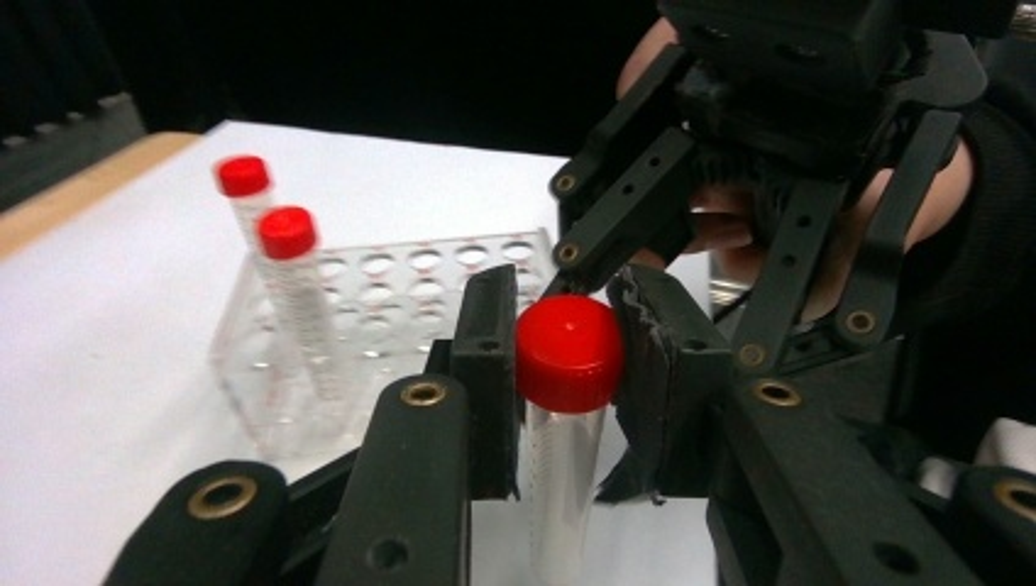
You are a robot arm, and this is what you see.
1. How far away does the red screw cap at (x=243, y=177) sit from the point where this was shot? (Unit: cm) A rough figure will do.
I'd say 23 cm.
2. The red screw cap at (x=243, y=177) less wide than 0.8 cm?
No.
